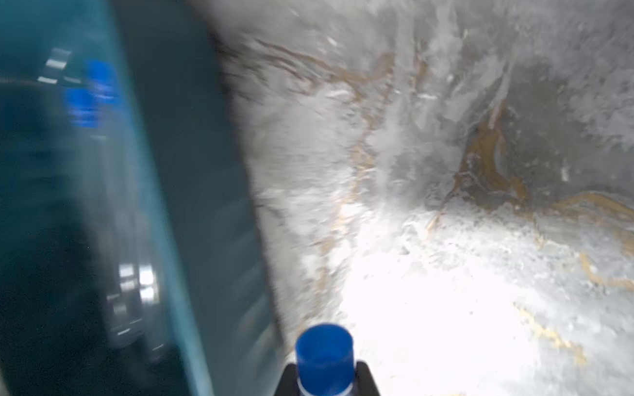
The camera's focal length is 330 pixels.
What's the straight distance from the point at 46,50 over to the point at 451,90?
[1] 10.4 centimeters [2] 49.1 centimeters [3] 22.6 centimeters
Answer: 3
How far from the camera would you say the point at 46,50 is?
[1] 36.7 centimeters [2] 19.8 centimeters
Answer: 2
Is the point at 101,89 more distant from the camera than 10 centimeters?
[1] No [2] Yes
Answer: 2
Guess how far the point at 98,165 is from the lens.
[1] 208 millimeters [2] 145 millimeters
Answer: 1
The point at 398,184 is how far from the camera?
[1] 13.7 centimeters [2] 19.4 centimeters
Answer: 1
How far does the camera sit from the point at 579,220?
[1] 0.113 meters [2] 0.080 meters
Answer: 1
